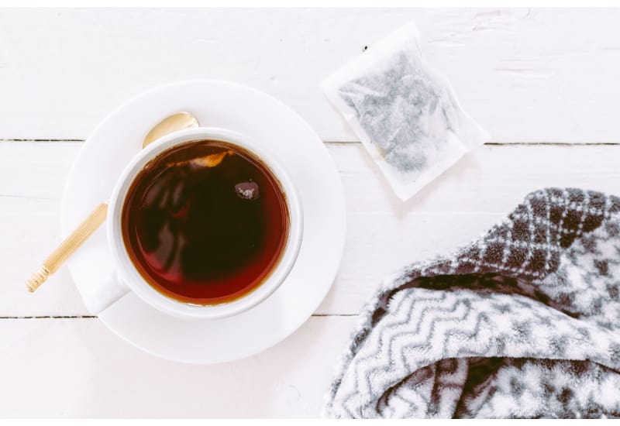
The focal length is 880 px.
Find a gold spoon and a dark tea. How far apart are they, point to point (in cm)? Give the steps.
Gold spoon: pixel (103, 207), depth ≈ 44.0 cm
Dark tea: pixel (204, 222), depth ≈ 44.2 cm
Difference in the image plane ≈ 5.1 cm
Depth difference = 44.2 − 44.0 = 0.2 cm
Total distance = √(difference in the image plane² + depth difference²) = √(5.1² + 0.2²) = 5.1 cm
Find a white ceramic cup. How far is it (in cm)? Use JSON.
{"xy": [135, 277], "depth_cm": 41.5}
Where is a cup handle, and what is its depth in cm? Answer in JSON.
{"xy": [105, 293], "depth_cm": 41.2}
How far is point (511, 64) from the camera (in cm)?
50.4
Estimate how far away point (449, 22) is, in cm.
49.9
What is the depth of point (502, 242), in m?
0.488
